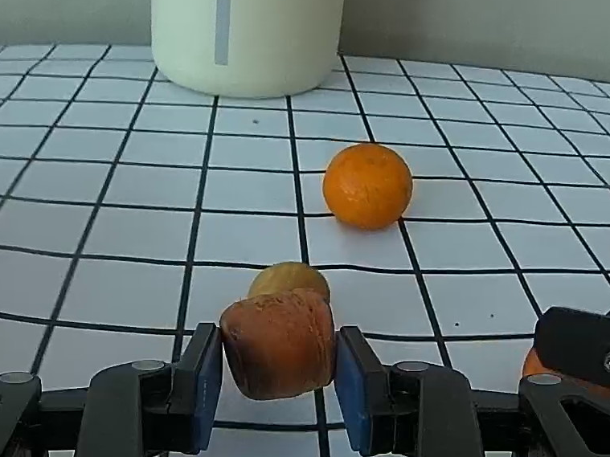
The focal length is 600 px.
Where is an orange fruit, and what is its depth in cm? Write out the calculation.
Pixel: (366, 179)
Edges: (325, 171), (409, 199)
Span in the image = √((409 − 325)² + (199 − 171)²) = 89 px
Real span ≈ 3.9 cm
Depth = focal length × real span ÷ span in the image = 600 × 3.9 ÷ 89 = 26.3 cm
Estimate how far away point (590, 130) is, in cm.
39.1
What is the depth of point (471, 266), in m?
0.249
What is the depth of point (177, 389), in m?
0.103
